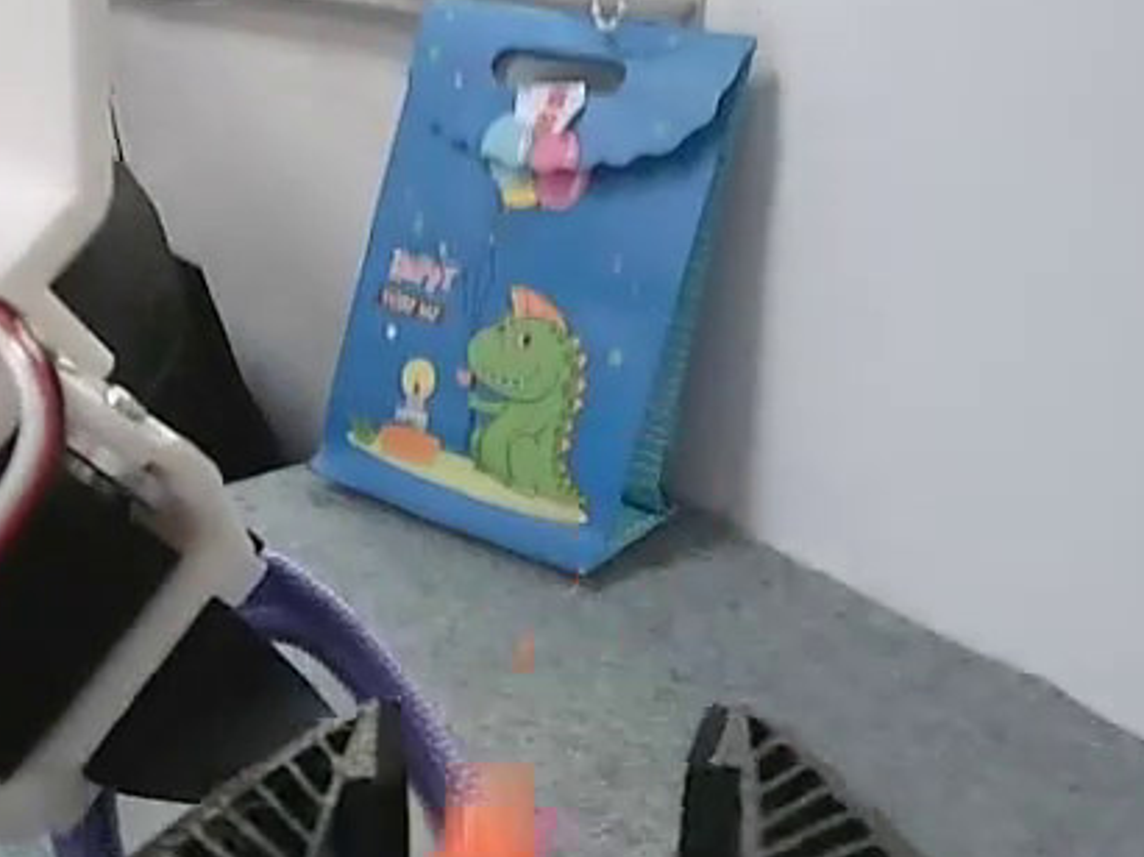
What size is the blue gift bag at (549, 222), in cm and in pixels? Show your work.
Physical span ≈ 24.1 cm
Opposite edges: (478, 537), (595, 24)
Apparent span = √((595 - 478)² + (537 - 24)²) = 526 px
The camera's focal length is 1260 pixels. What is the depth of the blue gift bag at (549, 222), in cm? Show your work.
Depth = focal length × physical span / apparent span = 1260 × 24.1 / 526 = 57.7 cm
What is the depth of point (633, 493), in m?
0.595
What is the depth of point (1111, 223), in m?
0.457
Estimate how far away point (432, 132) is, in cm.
62.0
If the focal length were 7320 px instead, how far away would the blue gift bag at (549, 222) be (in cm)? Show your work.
Depth = focal length × physical span / apparent span = 7320 × 24.1 / 526 = 335.4 cm
